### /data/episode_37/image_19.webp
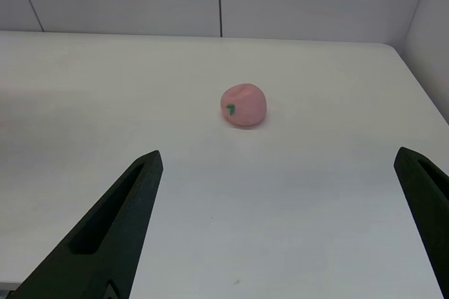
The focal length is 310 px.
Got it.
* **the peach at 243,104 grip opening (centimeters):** 6.3
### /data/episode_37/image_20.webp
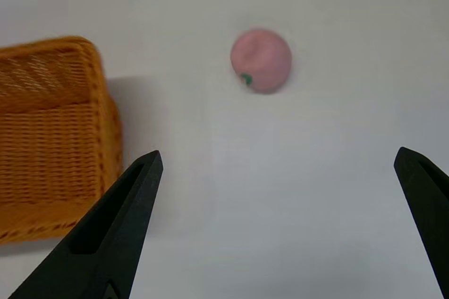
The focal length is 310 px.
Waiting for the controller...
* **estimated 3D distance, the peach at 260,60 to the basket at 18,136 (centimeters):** 31.9
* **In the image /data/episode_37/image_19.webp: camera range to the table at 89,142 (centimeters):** 39.8
